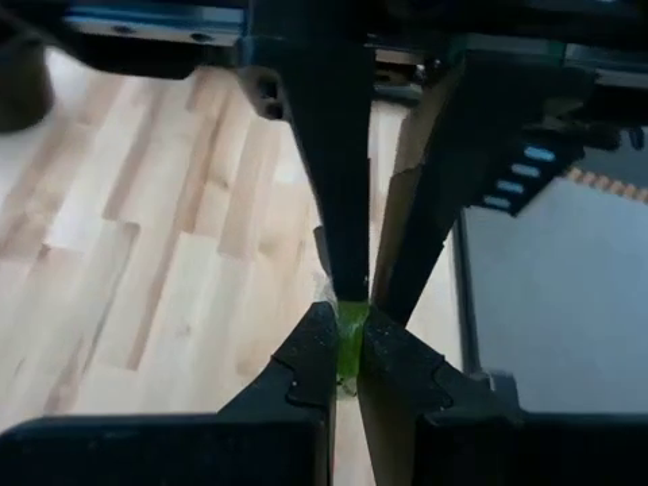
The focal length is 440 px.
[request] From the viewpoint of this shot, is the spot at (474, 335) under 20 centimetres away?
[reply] no
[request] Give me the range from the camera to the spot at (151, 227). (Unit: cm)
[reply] 46.9 centimetres
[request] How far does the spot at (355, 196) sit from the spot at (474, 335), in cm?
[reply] 42.1 centimetres
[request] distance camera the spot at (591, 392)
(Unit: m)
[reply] 1.589 metres
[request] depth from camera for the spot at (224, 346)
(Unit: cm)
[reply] 41.9 centimetres
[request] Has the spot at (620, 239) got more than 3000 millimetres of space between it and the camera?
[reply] no
